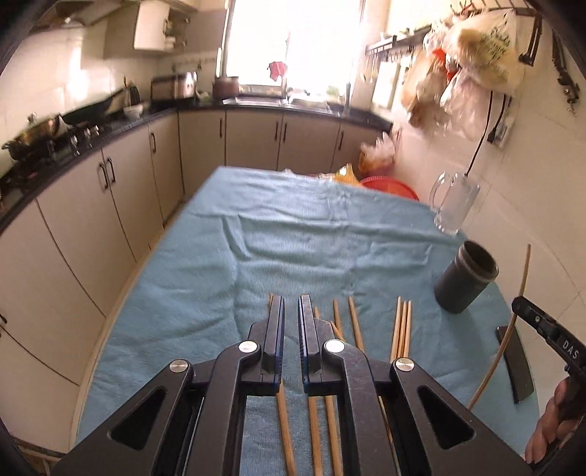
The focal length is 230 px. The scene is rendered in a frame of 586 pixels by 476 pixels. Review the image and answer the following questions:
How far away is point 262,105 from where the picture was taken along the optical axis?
1234mm

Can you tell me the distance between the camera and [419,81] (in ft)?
2.250

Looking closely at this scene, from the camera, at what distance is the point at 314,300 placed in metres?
0.291

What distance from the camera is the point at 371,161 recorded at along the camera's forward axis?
118.8 centimetres

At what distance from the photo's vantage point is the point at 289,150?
1409 mm

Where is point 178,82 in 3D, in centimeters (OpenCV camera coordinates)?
(-73.9, -106.0, 105.2)

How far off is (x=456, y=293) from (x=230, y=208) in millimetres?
427

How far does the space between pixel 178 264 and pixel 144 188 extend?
1.080 metres

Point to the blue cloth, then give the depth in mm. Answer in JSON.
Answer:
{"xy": [293, 234], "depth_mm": 388}

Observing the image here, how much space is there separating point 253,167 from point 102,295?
1.242 m

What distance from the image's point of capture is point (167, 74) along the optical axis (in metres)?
1.374

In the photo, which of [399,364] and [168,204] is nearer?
[399,364]

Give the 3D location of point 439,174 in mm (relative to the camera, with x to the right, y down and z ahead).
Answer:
(636, -298, 779)

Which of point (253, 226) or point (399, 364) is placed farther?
point (253, 226)

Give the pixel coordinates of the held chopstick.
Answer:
(521, 292)

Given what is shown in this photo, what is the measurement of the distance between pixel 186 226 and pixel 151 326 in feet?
0.640

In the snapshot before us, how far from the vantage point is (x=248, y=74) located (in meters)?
1.544

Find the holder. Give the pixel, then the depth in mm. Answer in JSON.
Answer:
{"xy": [465, 278], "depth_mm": 259}

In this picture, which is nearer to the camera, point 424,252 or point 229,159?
point 424,252

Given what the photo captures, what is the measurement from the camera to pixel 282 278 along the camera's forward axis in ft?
1.022
